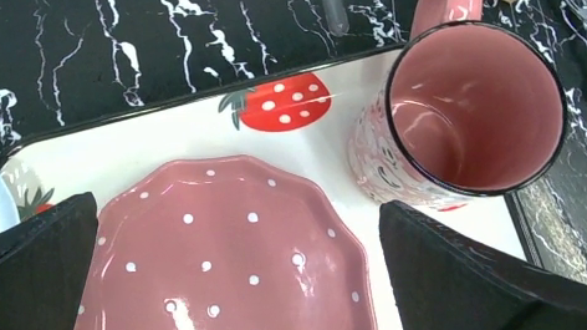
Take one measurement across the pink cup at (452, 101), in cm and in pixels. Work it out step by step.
Actual span ~ 8.5 cm
Edge pixels: (389, 69), (556, 153)
Span in pixels = sqrt((556 - 389)**2 + (153 - 69)**2) = 187 px
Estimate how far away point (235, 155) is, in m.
0.349
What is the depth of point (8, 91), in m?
0.370
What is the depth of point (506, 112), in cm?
26.4
